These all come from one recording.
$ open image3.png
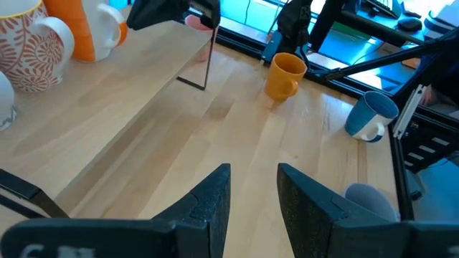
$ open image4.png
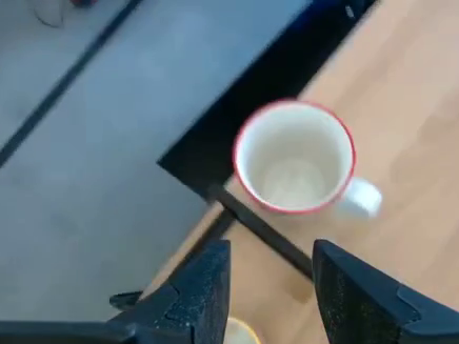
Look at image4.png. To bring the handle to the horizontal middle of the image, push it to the left.
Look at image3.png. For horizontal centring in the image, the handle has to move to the right.
